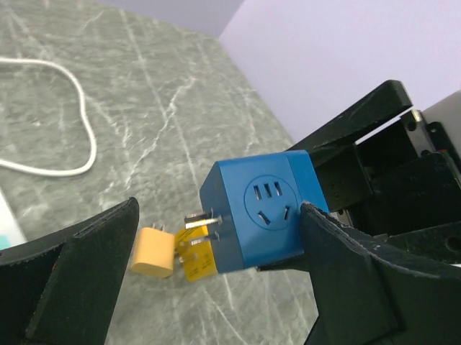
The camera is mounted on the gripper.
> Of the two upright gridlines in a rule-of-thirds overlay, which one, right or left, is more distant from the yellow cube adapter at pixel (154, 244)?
Right
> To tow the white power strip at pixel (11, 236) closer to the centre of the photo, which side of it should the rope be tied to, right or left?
Right
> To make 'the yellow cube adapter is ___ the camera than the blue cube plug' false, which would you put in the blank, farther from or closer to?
Closer to
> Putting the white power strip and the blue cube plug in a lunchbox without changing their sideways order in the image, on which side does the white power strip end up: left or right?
Left
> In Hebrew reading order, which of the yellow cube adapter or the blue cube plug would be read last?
The yellow cube adapter
